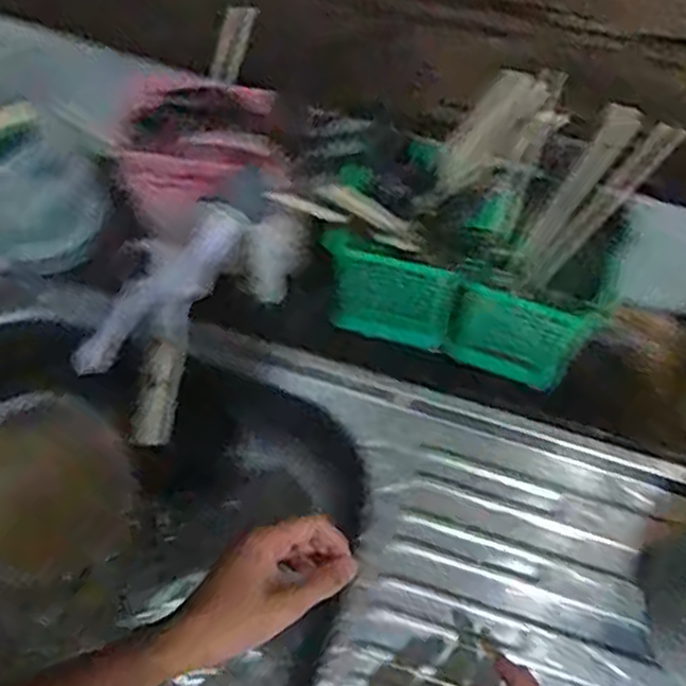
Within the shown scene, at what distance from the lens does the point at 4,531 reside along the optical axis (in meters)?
0.78

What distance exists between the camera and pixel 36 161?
735 millimetres

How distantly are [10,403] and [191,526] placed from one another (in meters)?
0.22

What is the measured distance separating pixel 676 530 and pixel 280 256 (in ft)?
1.33

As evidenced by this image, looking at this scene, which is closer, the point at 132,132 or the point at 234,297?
the point at 132,132

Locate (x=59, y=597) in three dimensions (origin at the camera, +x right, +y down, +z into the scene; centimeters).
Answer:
(-27.7, 25.0, 77.3)

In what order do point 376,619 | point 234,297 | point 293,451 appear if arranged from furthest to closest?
point 293,451 > point 234,297 > point 376,619

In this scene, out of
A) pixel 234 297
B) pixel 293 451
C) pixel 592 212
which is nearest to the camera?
pixel 592 212

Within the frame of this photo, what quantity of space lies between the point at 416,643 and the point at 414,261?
0.30 meters

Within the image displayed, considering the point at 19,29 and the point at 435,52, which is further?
the point at 19,29

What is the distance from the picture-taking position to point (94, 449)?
821mm

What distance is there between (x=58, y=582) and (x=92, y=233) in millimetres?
340

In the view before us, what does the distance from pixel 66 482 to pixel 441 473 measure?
1.245 ft

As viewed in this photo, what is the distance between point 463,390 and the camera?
72.8cm

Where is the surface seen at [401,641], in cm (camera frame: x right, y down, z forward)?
(4.6, 24.3, 64.3)

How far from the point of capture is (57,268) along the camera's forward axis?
2.570 ft

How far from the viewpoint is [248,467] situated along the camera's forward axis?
0.84 m

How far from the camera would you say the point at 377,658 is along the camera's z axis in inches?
25.20

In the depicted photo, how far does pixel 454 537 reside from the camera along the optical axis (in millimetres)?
692

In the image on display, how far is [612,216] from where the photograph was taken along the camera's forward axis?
0.59 meters

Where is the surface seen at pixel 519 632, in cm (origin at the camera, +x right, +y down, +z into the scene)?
(14.4, 23.9, 65.5)

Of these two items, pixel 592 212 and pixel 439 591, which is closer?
pixel 592 212

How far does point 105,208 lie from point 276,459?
297mm
